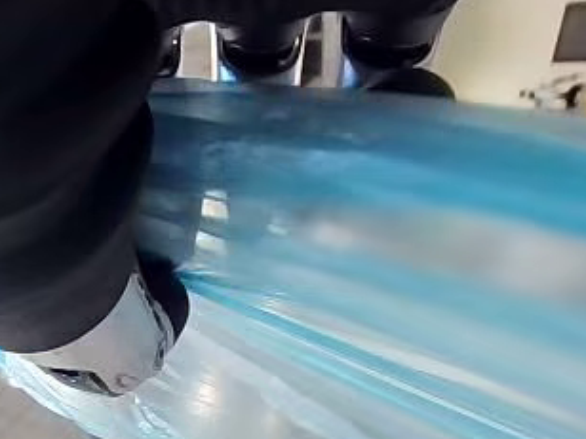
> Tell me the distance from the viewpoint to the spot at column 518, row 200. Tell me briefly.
Close to 0.095 meters.
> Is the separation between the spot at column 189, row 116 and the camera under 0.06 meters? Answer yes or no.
no
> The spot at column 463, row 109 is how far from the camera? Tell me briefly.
Somewhere near 0.108 meters.
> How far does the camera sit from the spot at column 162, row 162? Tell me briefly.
Depth: 0.108 meters.
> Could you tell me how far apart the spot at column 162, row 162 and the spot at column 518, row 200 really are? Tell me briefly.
Somewhere around 0.058 meters.
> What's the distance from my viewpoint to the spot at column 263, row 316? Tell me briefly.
0.112 meters or so.
